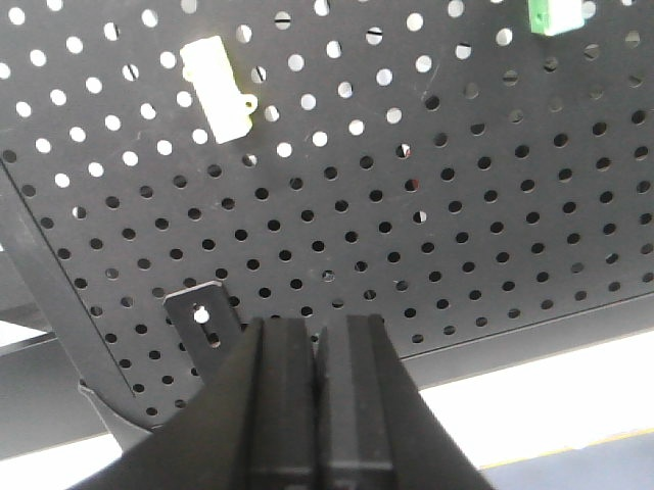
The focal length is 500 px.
[request] What's the distance from my viewpoint to pixel column 336, row 361? Answer in a sentence.
[reply] In camera coordinates, pixel column 336, row 361 has a depth of 9.2 cm.
[request] Give the depth of pixel column 304, row 342 relative to the camera. Answer in a sentence.
[reply] Relative to the camera, pixel column 304, row 342 sits at a depth of 10.3 cm.
[request] How far is pixel column 208, row 454 from me, looking through this camera? Answer in a sentence.
[reply] The camera is separated from pixel column 208, row 454 by 6.5 cm.
[request] how far away is pixel column 167, row 459 from the camera in this shot
Answer in a sentence.
[reply] The depth of pixel column 167, row 459 is 6.5 cm.
